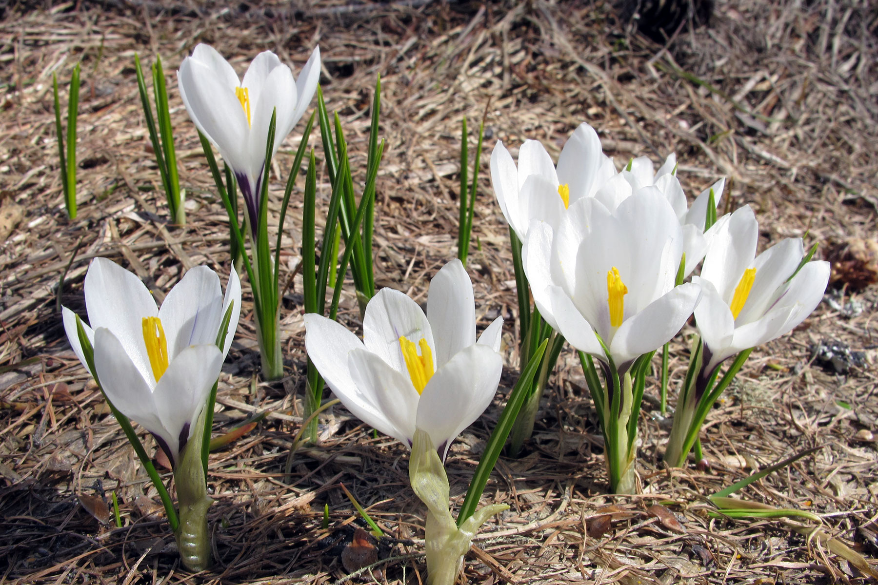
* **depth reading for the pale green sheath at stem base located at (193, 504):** 7.4 inches
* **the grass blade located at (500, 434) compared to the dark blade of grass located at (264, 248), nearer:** the grass blade
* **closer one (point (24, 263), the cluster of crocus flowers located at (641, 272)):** the cluster of crocus flowers located at (641, 272)
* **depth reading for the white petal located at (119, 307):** 7.4 inches
